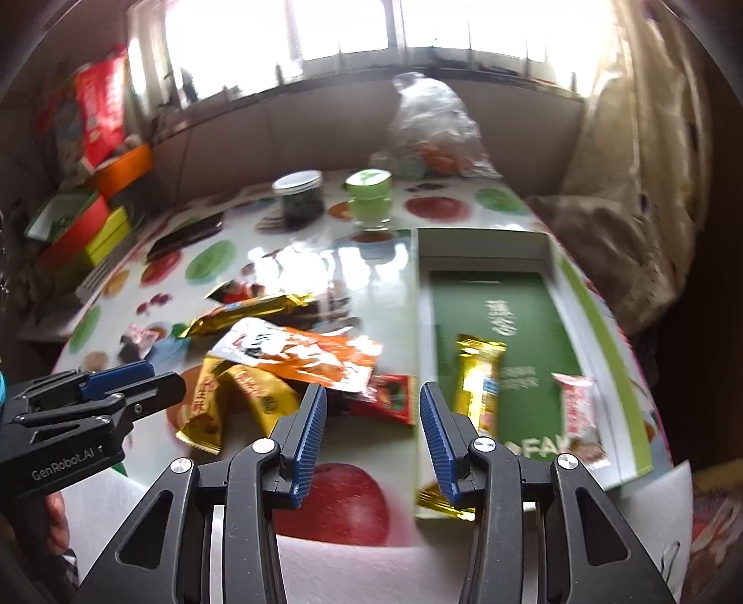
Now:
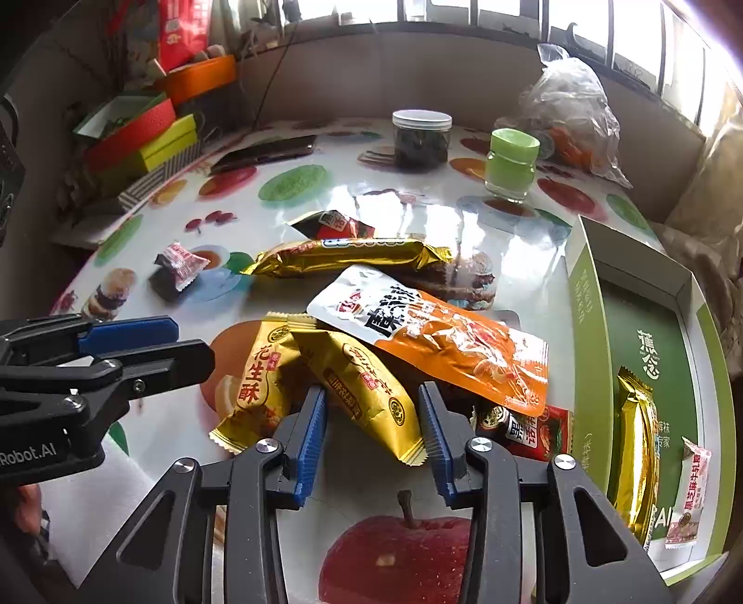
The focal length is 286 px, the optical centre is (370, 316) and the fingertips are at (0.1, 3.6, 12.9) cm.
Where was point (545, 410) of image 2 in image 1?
[383, 378]
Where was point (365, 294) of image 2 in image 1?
[246, 336]
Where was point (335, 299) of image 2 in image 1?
[226, 343]
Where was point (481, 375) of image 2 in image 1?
[316, 371]
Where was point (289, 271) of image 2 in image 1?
[209, 330]
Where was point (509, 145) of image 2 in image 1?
[361, 187]
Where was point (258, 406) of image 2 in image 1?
[204, 414]
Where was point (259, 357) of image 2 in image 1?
[203, 384]
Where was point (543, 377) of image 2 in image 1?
[370, 363]
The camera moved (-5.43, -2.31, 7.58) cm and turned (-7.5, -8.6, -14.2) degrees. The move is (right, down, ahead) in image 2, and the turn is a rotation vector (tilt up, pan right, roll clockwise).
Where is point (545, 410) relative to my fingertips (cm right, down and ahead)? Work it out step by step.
Same point in image 1: (383, 378)
Lens distortion: too large to triangulate
Depth by eye ≈ 11.5 cm
Right of the camera ≈ 8.6 cm
Down from the camera ≈ 4.6 cm
From the fingertips = (right, down, depth) − fingertips = (8.6, 4.6, 11.5) − (0.1, 3.6, 12.9) = (8.5, 1.0, -1.4) cm
Between the fingers? no
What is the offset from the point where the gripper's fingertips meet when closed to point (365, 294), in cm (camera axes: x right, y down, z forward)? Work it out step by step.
Same point in image 1: (246, 336)
Lens distortion: too large to triangulate
Depth by eye ≈ 14.0 cm
Right of the camera = (x − centre x) × depth / focal length = (365 − 370) × 14.0 / 286 = -0.2 cm
Down from the camera = (y − centre y) × depth / focal length = (294 − 316) × 14.0 / 286 = -1.1 cm
From the fingertips = (right, down, depth) − fingertips = (-0.2, -1.1, 14.0) − (0.1, 3.6, 12.9) = (-0.3, -4.7, 1.1) cm
Between the fingers? no
